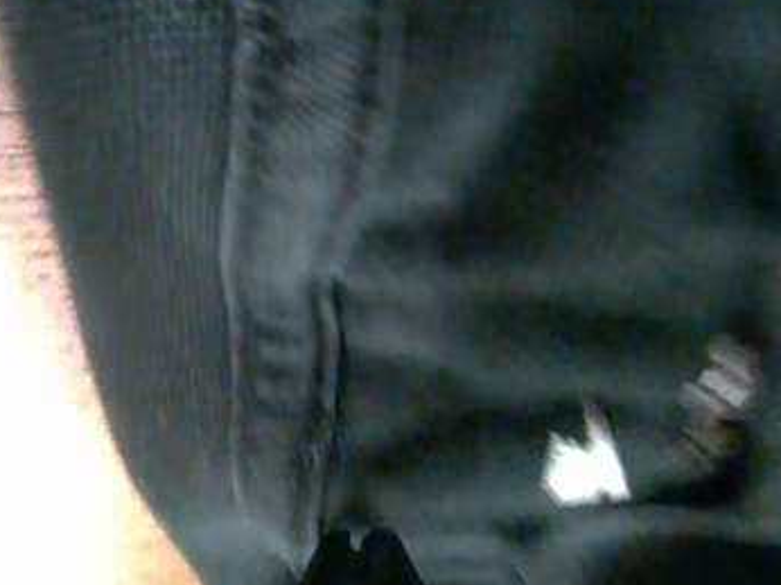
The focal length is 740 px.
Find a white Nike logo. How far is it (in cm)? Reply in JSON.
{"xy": [583, 475], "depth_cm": 12.4}
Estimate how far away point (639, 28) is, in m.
0.08
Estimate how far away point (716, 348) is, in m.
0.11
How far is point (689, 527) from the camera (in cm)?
13.9
